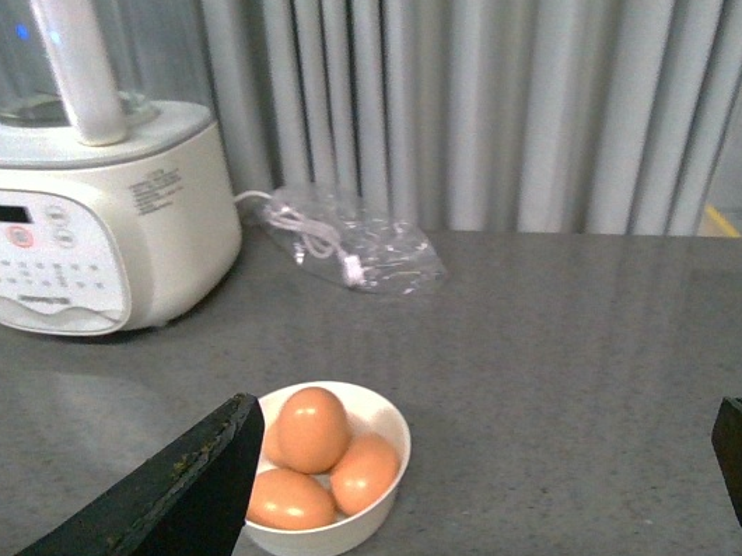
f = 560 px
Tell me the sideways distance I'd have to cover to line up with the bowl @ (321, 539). Just about 69 millimeters to the left.
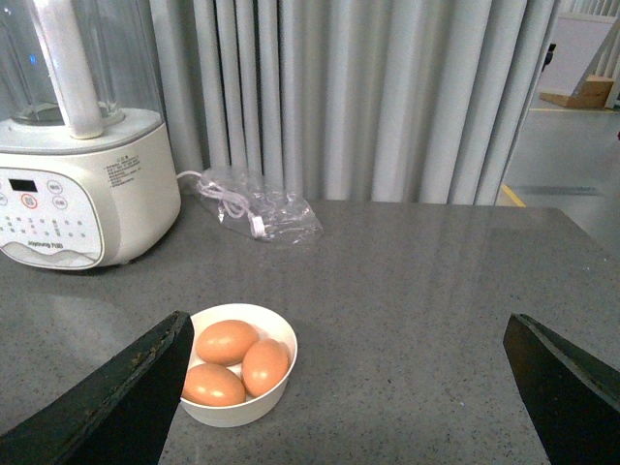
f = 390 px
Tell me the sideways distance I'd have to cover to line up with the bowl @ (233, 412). Just about 68 millimeters to the left.
